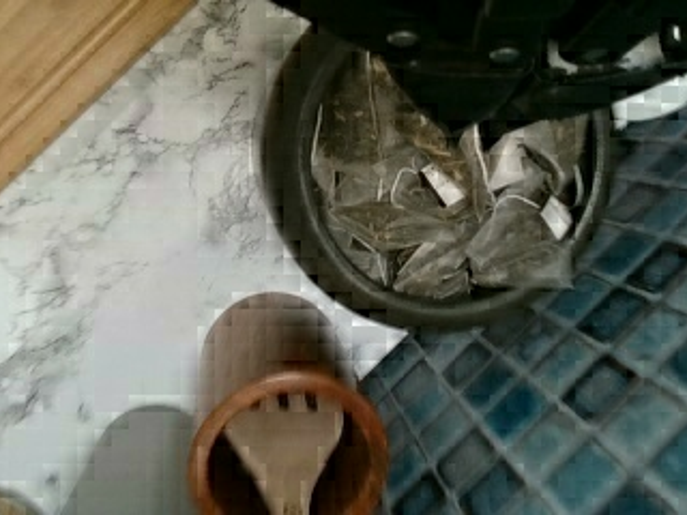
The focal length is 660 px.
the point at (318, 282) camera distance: 29.2 cm
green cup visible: No
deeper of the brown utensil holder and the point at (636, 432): The brown utensil holder
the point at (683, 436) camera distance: 24.4 cm
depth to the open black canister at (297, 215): 27.6 cm
